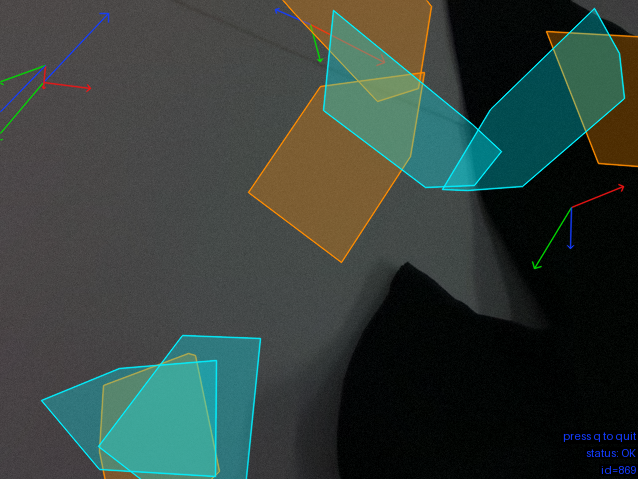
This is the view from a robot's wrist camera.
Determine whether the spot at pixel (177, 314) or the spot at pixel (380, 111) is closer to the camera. the spot at pixel (177, 314)
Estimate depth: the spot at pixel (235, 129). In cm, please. 30.3 cm
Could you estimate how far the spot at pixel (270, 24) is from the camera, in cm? 36.5 cm
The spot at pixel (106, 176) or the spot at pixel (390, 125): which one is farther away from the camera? the spot at pixel (390, 125)
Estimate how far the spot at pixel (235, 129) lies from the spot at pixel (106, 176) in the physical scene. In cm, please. 7.4 cm
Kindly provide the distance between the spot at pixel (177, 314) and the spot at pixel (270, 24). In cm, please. 20.7 cm
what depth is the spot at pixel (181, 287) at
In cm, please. 24.0 cm
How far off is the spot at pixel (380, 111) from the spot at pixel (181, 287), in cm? 18.5 cm
